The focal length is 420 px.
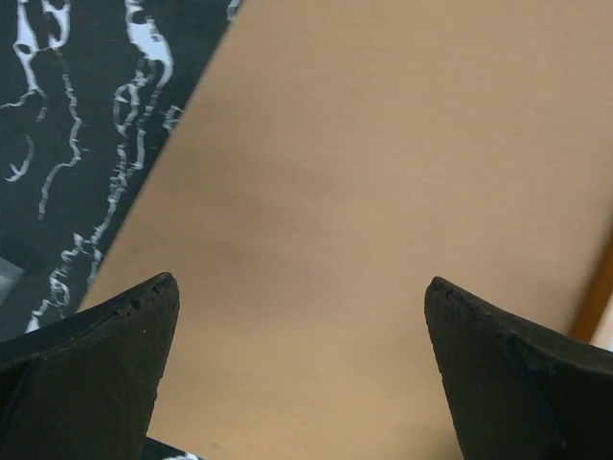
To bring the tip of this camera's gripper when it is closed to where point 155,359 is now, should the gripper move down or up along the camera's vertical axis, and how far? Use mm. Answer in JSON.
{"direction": "down", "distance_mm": 21}

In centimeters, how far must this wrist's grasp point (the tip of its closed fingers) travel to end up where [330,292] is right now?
11.6

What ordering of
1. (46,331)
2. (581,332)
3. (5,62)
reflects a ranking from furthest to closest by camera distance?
(581,332), (5,62), (46,331)

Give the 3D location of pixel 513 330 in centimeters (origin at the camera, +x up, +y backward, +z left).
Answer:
(-2.3, -9.3, -4.7)

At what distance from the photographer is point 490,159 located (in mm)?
256

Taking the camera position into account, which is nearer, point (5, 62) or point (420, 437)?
point (5, 62)

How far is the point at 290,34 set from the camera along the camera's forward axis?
228 millimetres

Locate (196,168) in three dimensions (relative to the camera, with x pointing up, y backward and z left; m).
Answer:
(0.035, -0.236, 0.062)

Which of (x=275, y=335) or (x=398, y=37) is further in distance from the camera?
(x=275, y=335)

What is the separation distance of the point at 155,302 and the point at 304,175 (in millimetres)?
137

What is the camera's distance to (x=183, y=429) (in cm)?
26.9

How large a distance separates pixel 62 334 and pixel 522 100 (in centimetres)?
26.7

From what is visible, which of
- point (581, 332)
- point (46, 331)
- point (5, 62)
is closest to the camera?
point (46, 331)

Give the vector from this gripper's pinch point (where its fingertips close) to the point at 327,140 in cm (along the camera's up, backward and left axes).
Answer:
(7.1, -9.3, -1.4)

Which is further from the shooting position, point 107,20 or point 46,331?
point 107,20

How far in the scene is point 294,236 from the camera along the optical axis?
0.251 meters

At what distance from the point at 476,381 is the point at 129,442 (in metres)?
0.092

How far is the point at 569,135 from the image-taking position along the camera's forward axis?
260mm

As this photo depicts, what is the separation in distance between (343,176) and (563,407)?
0.622 feet

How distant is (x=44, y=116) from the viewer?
223mm

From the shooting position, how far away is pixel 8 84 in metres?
0.218

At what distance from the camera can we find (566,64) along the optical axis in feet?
0.824

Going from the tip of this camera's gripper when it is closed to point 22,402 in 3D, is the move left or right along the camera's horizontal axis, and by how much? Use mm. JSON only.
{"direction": "left", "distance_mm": 45}

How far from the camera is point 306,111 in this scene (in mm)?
237

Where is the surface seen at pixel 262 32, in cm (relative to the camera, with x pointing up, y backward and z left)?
(10.8, -22.6, 2.4)

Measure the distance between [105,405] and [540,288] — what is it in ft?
0.905

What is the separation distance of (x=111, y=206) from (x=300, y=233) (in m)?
0.110
